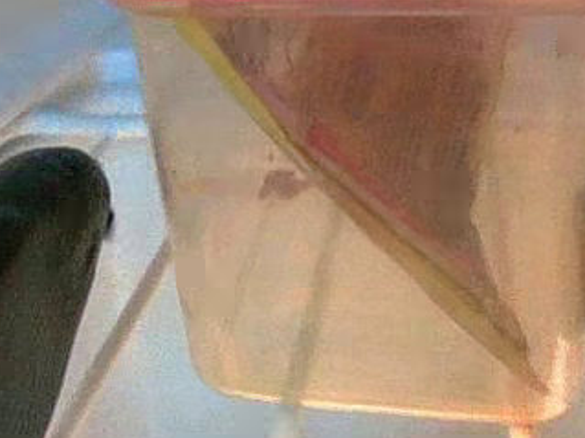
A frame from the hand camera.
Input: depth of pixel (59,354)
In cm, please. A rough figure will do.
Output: It's 9cm away.
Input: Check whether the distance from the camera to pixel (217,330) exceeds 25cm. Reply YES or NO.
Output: NO
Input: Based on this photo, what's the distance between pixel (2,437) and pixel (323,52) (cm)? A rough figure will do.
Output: Close to 5cm.
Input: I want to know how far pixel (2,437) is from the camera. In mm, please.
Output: Depth: 72mm.
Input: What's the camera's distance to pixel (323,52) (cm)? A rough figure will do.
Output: Approximately 7cm.
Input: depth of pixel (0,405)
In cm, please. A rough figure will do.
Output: About 7cm from the camera.
